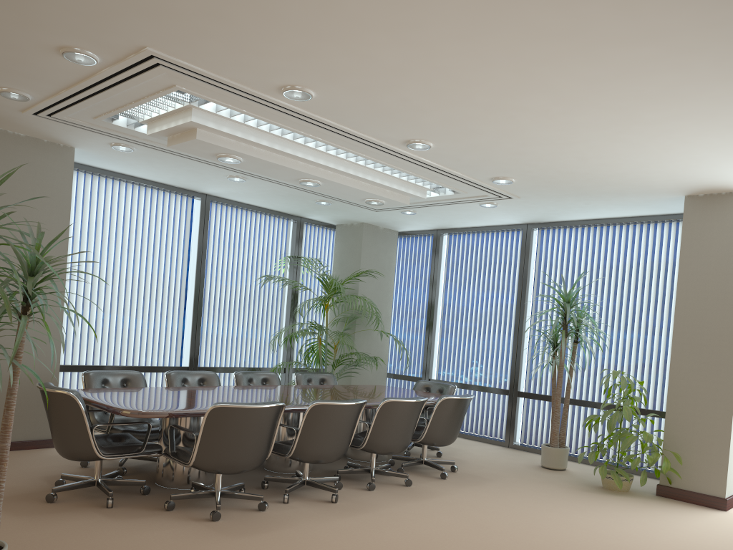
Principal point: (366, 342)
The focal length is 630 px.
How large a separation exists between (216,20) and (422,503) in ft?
12.9

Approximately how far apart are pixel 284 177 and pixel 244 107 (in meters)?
1.40

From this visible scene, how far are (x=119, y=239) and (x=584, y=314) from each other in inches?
218

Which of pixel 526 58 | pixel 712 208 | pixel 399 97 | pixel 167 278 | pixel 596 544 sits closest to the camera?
pixel 526 58

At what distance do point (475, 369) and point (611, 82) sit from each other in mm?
5714

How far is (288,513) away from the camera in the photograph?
15.8 ft

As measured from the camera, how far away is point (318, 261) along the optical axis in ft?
31.3

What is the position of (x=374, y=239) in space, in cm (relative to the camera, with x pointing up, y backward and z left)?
(157, -963, -13)

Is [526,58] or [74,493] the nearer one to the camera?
[526,58]

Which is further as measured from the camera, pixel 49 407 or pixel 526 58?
pixel 49 407

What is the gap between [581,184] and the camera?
623 centimetres

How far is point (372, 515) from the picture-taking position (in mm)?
4930

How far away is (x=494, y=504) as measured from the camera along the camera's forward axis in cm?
556

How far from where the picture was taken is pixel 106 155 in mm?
6562

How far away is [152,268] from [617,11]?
20.7 feet

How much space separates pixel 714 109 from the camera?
13.4ft

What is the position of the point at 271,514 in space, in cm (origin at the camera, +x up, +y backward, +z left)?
(-130, -476, 72)

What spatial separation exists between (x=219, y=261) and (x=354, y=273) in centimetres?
206

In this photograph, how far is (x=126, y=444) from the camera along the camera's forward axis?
500 centimetres

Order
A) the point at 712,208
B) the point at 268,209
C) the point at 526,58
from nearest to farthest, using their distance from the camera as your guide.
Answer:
the point at 526,58 → the point at 712,208 → the point at 268,209

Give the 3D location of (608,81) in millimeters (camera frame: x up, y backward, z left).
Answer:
(1561, -3778, -1446)

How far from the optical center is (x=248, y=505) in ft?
16.2
